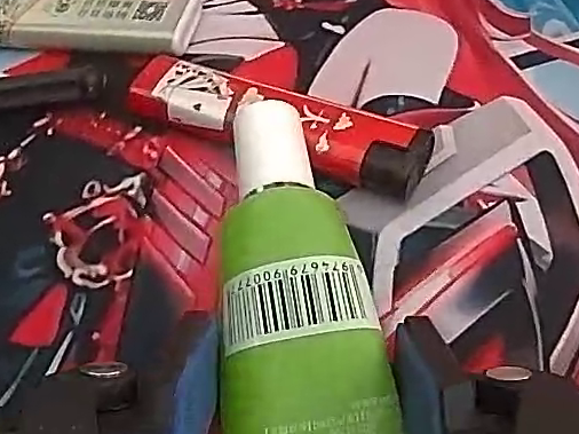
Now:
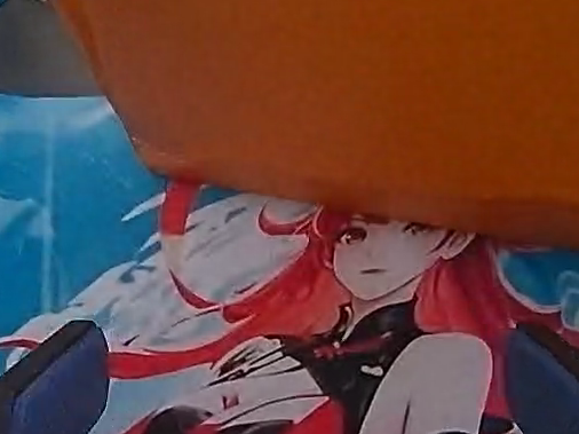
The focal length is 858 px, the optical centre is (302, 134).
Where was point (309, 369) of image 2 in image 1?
[266, 15]
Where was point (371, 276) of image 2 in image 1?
out of view
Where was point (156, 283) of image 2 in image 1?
out of view
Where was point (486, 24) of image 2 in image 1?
out of view
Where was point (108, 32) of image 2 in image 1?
out of view
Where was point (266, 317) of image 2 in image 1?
out of view
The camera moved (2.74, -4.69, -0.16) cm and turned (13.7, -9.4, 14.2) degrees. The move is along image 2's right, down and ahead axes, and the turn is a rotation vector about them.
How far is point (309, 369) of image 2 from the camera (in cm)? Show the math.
In image 1: (266, 15)
Lens distortion: too large to triangulate
Estimated depth ~ 24.9 cm
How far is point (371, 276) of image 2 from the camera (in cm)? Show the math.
In image 1: out of view, so can't triangulate
Estimated depth ~ 27.1 cm
